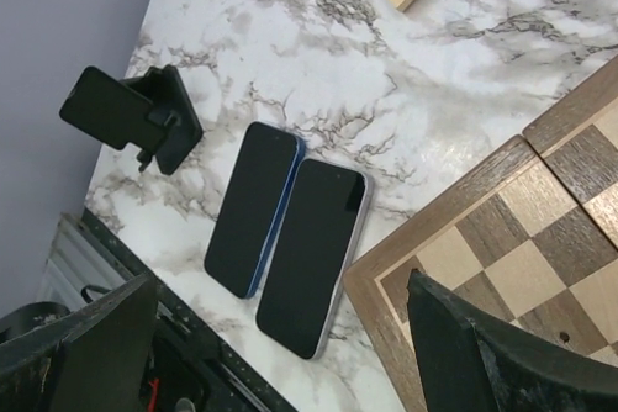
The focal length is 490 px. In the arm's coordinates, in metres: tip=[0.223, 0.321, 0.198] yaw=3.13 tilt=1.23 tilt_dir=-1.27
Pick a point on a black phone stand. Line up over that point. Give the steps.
Black phone stand: at (144, 110)
Going straight down, the gripper lands at: (493, 310)
Error right in the picture ≈ -0.285 m
Error up in the picture ≈ 0.201 m
Picture right, in the arm's axes = (cos(yaw), sin(yaw)) = (cos(3.13), sin(3.13)) = (-1.000, 0.012)
Picture up, in the arm's axes = (-sin(yaw), cos(yaw)) = (-0.012, -1.000)
Move = error right × picture right + error up × picture up = -0.285 × (-1.000, 0.012) + 0.201 × (-0.012, -1.000) = (0.283, -0.204) m
Goal = tip + move = (0.223, 0.321) + (0.283, -0.204) = (0.506, 0.117) m
Distance to move = √(0.283² + (-0.204)²) = 0.349 m
Lined up already (within 0.02 m)? 0.349 ≥ 0.02, so no
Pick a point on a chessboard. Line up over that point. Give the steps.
Chessboard: at (564, 236)
Going straight down, the gripper lands at: (493, 310)
Error right in the picture ≈ 0.049 m
Error up in the picture ≈ 0.034 m
Picture right, in the arm's axes = (cos(yaw), sin(yaw)) = (cos(3.13), sin(3.13)) = (-1.000, 0.012)
Picture up, in the arm's axes = (-sin(yaw), cos(yaw)) = (-0.012, -1.000)
Move = error right × picture right + error up × picture up = 0.049 × (-1.000, 0.012) + 0.034 × (-0.012, -1.000) = (-0.049, -0.033) m
Goal = tip + move = (0.223, 0.321) + (-0.049, -0.033) = (0.174, 0.288) m
Distance to move = √((-0.049)² + (-0.033)²) = 0.059 m
Lined up already (within 0.02 m)? 0.059 ≥ 0.02, so no
